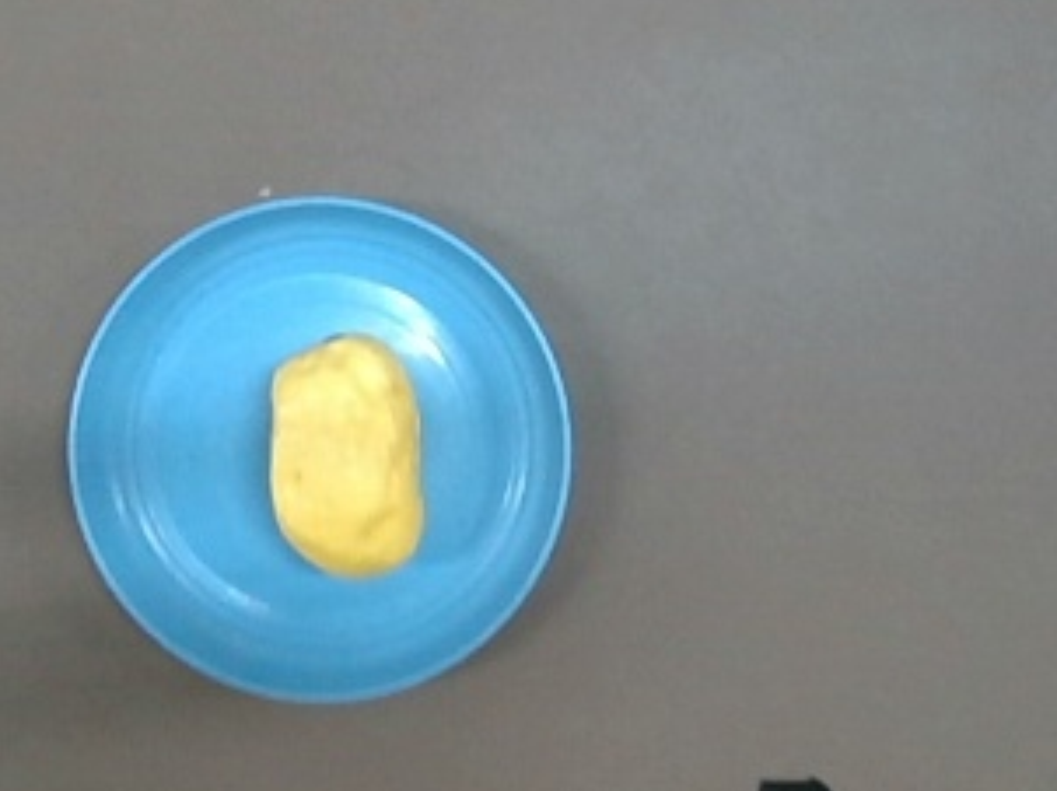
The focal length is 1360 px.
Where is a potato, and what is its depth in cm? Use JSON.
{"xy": [344, 460], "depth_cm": 50.1}
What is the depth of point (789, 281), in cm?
54.7
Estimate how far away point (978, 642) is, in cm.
54.6
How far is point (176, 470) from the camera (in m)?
0.55
